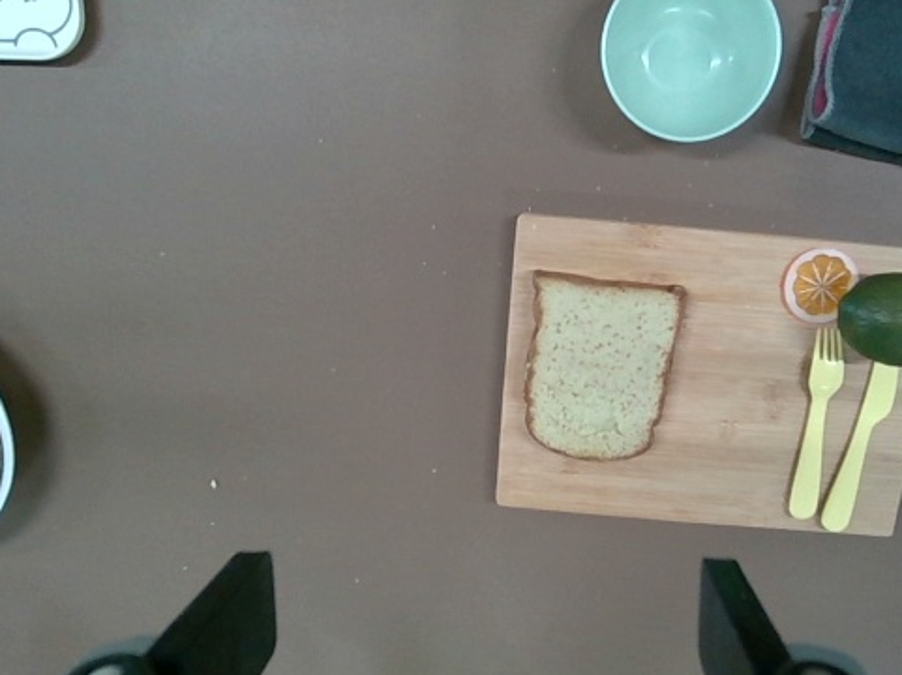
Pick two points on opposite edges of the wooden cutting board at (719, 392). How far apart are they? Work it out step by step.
Physical size ≈ 23.8 cm
Endpoints: (708, 522), (733, 232)
Size in the image = √((733 − 708)² + (522 − 232)²) = 291 px
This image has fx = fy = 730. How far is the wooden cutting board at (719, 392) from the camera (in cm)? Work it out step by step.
Depth = focal length × physical size / size in the image = 730 × 23.8 / 291 = 59.7 cm
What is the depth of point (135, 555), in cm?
62.7
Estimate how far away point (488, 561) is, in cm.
62.1
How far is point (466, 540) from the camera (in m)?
0.618
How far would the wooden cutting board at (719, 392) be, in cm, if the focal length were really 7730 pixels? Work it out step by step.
Depth = focal length × physical size / size in the image = 7730 × 23.8 / 291 = 632.2 cm
